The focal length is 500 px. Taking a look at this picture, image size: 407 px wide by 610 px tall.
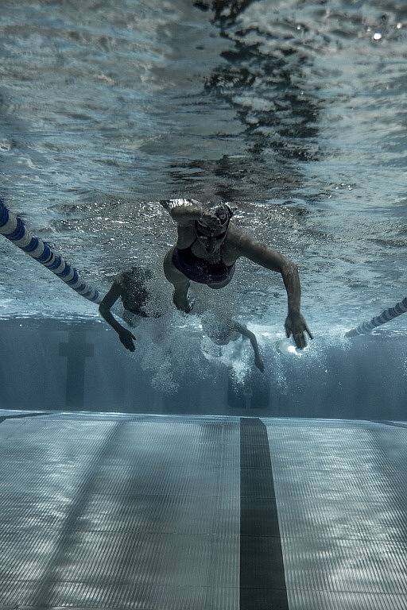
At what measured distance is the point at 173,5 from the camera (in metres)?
3.30

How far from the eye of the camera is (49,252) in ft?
27.5

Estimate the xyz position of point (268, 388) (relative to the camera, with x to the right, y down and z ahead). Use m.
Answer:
(3.54, 4.54, 27.39)

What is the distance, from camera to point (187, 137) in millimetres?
5188

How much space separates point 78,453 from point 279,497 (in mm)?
2397

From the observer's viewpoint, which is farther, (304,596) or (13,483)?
(13,483)

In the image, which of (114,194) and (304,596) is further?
(114,194)

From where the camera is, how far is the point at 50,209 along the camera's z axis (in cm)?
777

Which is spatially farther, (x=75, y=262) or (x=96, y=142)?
(x=75, y=262)

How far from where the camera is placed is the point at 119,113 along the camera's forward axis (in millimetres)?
4742

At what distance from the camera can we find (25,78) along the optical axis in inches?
164

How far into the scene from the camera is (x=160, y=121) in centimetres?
486

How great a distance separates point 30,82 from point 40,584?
385 cm

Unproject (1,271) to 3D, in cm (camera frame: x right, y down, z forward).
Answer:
(-521, -87, 1295)

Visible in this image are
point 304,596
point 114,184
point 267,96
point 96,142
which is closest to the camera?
point 304,596

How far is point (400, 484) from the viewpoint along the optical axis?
479 centimetres

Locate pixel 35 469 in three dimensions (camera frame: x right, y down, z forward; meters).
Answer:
(-1.73, 1.70, 5.16)

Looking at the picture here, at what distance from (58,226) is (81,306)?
12.7 meters

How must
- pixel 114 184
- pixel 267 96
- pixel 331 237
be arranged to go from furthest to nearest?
pixel 331 237 → pixel 114 184 → pixel 267 96

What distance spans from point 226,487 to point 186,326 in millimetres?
21450

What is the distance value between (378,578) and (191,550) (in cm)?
129

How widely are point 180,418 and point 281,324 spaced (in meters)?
15.6

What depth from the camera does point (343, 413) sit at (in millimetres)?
62312
